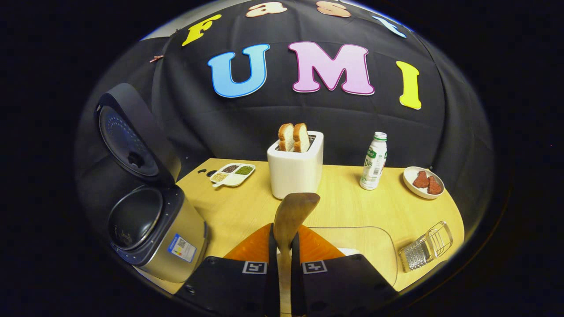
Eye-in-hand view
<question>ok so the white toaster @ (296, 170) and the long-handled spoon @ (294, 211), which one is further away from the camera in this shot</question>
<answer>the white toaster</answer>
